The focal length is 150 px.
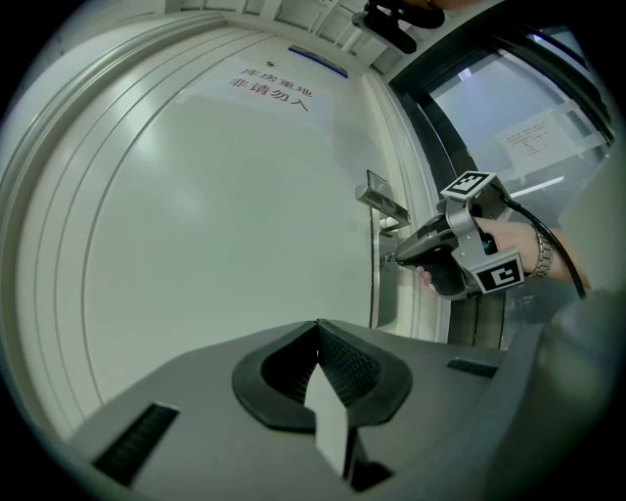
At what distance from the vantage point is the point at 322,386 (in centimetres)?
17.4

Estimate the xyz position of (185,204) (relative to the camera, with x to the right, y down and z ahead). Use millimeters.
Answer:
(-154, -53, 139)

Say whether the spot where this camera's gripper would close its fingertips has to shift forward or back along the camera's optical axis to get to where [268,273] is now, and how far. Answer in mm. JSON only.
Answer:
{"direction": "forward", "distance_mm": 65}

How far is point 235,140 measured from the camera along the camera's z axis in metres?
0.177

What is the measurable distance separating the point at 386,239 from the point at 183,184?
0.338 m

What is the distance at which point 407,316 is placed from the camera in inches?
10.02

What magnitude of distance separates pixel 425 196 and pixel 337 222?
29.3 centimetres

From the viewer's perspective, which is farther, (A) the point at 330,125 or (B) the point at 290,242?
(A) the point at 330,125

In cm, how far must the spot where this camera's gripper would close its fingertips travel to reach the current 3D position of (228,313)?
11.2

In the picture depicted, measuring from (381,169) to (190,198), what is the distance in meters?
0.401

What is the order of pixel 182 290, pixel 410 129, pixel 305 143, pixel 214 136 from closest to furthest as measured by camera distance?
pixel 182 290 < pixel 214 136 < pixel 305 143 < pixel 410 129

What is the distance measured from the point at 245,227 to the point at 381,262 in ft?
0.762

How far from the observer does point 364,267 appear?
0.248 meters

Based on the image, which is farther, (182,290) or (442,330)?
(442,330)

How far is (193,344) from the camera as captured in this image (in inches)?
4.69

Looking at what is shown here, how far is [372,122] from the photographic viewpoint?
0.377 meters

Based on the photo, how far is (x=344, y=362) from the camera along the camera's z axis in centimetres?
7.6

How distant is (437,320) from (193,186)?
0.511 m

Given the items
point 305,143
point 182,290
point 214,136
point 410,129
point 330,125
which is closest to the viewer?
point 182,290

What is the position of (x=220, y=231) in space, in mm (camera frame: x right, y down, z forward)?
(-110, -21, 156)

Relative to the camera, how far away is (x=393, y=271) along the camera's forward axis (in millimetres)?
270

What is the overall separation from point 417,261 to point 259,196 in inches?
9.86

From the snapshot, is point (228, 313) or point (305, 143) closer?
point (228, 313)

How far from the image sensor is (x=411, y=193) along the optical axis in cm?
31.6

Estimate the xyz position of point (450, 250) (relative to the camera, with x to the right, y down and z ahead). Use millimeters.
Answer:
(190, 1, 164)

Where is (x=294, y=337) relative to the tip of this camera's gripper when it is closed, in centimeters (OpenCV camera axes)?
(-2.0, 0.1, -2.6)

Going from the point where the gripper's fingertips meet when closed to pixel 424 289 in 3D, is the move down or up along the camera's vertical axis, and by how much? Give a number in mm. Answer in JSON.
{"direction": "down", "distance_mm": 32}
